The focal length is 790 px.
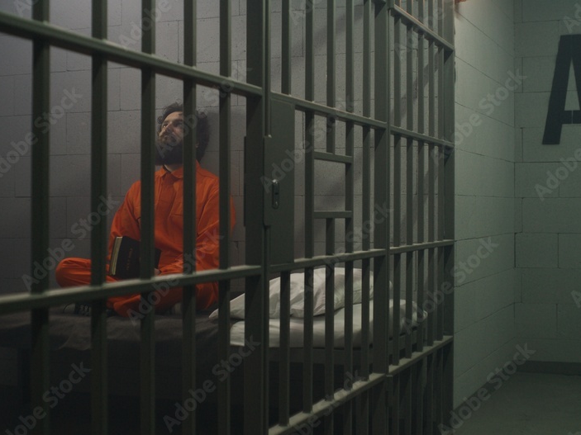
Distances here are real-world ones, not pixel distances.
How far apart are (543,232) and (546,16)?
50.9 inches

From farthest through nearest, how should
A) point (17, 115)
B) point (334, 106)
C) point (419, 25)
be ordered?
1. point (17, 115)
2. point (419, 25)
3. point (334, 106)

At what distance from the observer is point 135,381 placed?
344cm

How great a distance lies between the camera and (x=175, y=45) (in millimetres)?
3962

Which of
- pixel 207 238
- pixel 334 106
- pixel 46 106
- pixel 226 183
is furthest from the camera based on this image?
pixel 207 238

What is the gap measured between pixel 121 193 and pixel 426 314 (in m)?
1.77

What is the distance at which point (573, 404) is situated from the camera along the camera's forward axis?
3.95 m

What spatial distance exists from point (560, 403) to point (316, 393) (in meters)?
1.47

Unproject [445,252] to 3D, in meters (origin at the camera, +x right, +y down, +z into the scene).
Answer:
(0.67, 0.15, 3.46)

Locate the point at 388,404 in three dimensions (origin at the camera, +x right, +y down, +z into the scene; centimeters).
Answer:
(32, 62, 261)

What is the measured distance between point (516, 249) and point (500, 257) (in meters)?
0.43

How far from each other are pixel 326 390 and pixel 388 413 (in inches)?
20.3

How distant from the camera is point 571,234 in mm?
4761

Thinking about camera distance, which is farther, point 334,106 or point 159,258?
point 159,258

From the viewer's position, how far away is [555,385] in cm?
444

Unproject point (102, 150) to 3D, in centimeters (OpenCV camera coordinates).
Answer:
(-31, -11, 128)

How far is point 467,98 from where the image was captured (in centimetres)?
377

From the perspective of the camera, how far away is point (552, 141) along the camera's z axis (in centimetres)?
477

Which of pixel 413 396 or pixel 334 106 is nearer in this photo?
pixel 334 106

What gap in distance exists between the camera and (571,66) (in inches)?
186

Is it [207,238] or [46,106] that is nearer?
[46,106]

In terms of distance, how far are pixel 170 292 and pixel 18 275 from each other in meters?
1.28

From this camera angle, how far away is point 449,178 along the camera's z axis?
11.3 ft
